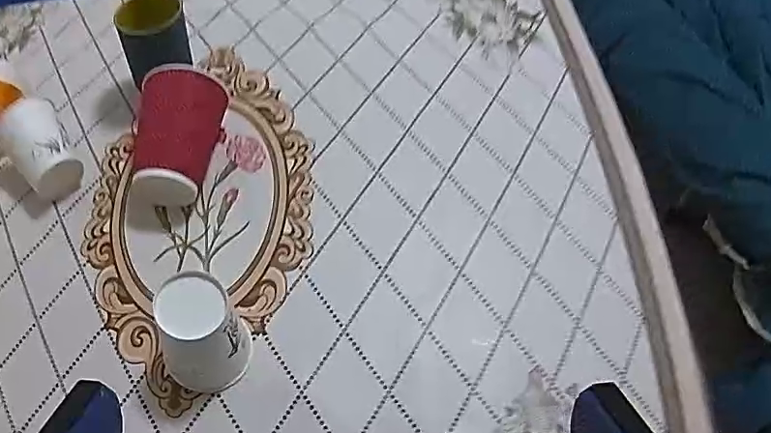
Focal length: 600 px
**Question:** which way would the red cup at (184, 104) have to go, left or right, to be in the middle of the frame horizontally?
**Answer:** right

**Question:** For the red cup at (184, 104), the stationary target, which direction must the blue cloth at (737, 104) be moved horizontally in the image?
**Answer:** left

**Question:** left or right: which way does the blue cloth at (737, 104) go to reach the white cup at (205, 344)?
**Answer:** left

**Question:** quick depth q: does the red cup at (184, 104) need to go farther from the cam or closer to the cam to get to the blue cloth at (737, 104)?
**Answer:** farther

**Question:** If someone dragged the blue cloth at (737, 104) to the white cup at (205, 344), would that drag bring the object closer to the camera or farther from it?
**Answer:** closer

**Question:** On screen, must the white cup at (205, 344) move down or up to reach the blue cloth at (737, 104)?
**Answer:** up

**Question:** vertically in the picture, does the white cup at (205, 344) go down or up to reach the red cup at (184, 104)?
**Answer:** up

